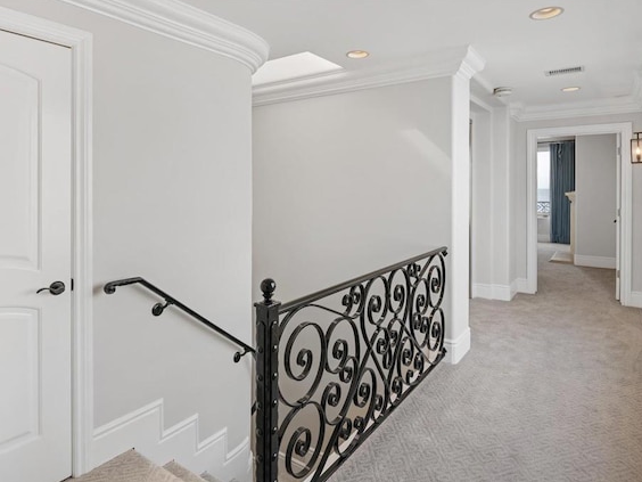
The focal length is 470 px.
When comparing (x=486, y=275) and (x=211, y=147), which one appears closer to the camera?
(x=211, y=147)

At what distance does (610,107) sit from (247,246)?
4.76 metres

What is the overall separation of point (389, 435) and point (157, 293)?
1.50 metres

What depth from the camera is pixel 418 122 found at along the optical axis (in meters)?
3.85

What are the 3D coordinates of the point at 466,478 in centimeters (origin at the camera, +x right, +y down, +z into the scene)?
(70, 114, 224)

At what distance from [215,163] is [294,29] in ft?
3.32

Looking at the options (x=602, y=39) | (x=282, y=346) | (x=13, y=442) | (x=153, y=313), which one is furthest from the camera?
(x=282, y=346)

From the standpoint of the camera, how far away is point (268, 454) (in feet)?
6.15

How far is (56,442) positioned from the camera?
2.10 meters

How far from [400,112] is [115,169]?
2466mm

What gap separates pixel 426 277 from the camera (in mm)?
3745

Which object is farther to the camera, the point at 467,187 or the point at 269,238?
the point at 269,238

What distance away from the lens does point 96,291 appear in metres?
2.20

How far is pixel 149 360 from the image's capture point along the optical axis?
2.44 meters

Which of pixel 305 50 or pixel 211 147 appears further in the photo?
pixel 305 50

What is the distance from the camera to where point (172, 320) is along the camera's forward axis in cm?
257

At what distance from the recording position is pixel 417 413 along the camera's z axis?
2889mm

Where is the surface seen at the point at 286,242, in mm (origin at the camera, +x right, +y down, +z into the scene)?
(-352, 11, 4713)

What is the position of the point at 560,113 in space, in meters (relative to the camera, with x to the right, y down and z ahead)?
(2.95, -1.57, 5.76)

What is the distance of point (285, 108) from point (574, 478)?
374 centimetres

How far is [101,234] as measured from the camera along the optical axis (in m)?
2.23

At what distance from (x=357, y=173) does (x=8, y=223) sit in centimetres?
285

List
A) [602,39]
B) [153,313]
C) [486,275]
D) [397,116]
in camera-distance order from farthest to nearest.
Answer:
[486,275], [397,116], [602,39], [153,313]
